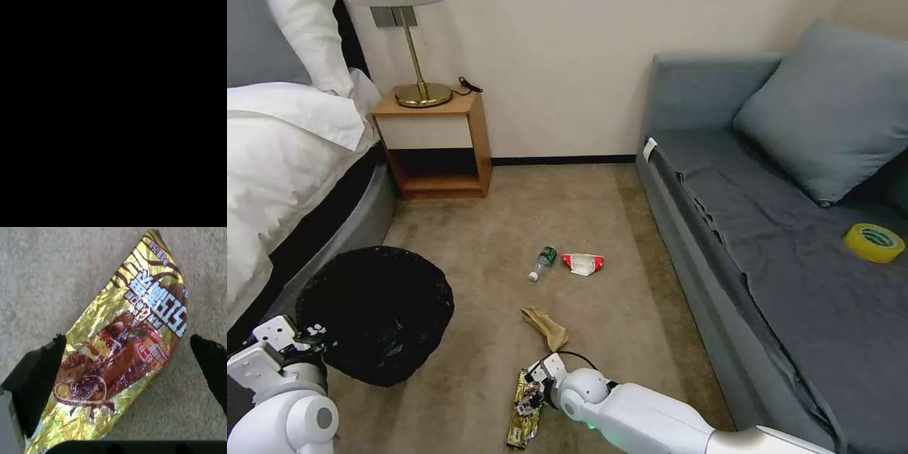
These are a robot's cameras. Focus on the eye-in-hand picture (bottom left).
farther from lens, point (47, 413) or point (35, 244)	Point (35, 244).
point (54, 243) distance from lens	6.5 inches.
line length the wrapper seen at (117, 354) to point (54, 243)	4.5 inches.
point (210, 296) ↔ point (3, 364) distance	8.3 inches.
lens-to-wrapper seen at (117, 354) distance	5.2 inches.
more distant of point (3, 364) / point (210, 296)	Point (3, 364).
